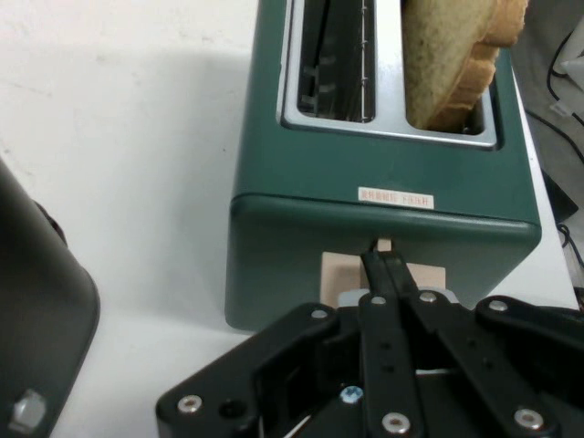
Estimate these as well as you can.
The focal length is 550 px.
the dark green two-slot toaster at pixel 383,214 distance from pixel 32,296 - 17 centimeters
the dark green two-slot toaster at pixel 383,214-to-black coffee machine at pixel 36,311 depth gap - 6 centimeters
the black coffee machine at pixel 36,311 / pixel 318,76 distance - 19 centimeters
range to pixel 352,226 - 21 centimeters
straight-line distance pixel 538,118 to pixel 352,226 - 124 centimeters
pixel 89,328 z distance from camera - 35 centimeters
